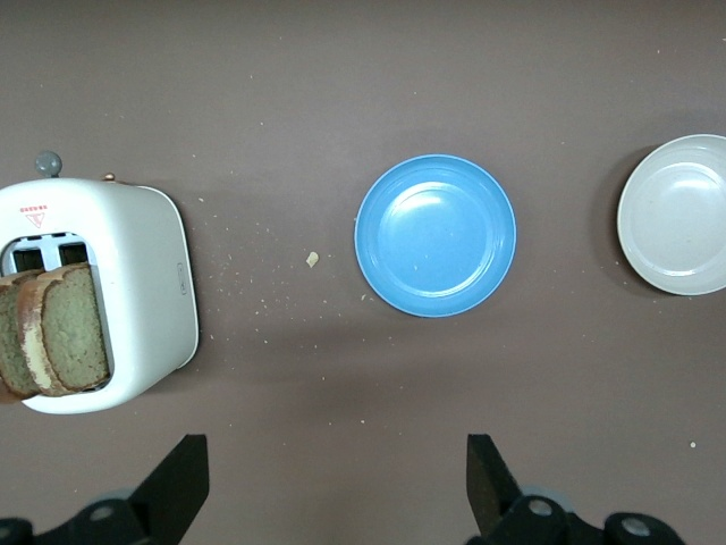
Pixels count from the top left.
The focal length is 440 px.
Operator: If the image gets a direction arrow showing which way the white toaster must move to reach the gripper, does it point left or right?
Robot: right
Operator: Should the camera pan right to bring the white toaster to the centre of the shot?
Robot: no
